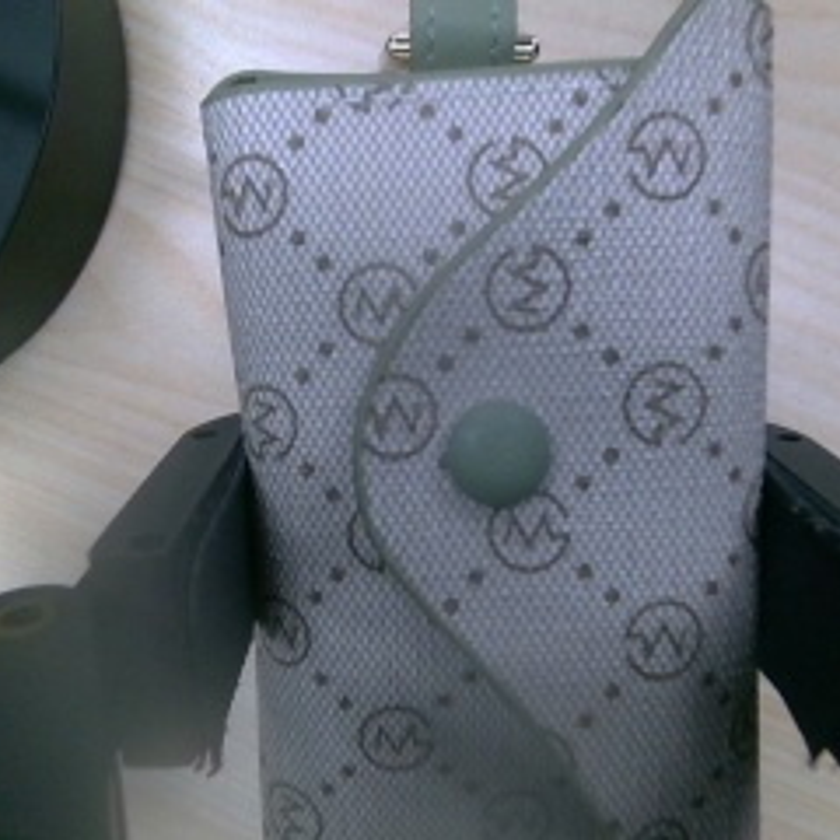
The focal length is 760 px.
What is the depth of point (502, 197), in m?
0.07
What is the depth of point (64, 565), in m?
0.18
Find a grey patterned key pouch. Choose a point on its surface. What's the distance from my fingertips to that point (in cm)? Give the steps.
Where the fingertips would meet: pixel (478, 463), depth ≈ 11.2 cm
Grey patterned key pouch: pixel (495, 222), depth ≈ 6.4 cm
Ahead = object depth − fingertip depth = 6.4 − 11.2 = -4.8 cm
Right of the fingertips ≈ -0.2 cm
Down from the fingertips ≈ -2.3 cm
Total distance = √(ahead² + right² + down²) = √((-4.8)² + (-0.2)² + (-2.3)²) = 5.3 cm
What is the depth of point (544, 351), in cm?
6.4
